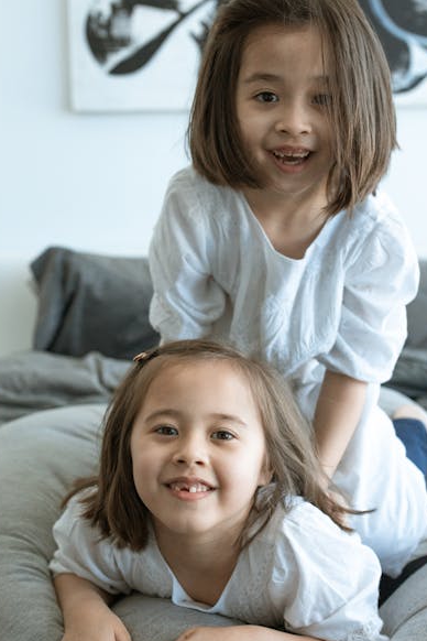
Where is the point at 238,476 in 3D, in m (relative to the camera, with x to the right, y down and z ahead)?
(0.03, 0.19, 1.17)

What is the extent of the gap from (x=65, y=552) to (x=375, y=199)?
0.70m

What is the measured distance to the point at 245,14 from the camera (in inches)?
52.4

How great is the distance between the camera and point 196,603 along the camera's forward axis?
130 cm

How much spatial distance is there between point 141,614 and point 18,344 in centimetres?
214

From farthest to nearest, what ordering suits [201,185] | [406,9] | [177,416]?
[406,9] → [201,185] → [177,416]

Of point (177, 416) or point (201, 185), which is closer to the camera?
point (177, 416)

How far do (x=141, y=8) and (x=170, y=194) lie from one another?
6.10 feet

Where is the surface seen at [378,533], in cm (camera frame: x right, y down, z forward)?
(26, 33, 149)

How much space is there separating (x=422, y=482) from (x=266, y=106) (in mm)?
701

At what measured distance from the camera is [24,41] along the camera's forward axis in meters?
3.21

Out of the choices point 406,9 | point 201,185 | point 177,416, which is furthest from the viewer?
point 406,9

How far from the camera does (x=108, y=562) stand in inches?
51.4

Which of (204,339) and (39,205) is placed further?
(39,205)

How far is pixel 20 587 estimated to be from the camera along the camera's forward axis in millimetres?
1296

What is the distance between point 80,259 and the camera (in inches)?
116

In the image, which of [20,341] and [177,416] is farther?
[20,341]

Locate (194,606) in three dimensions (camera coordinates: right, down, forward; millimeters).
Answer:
(-26, 385, 1280)

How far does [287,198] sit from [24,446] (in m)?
0.69

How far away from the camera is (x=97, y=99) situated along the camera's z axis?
320 centimetres

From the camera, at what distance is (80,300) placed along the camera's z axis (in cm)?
287

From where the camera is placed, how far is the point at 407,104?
10.5 feet

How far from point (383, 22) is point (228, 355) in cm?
219
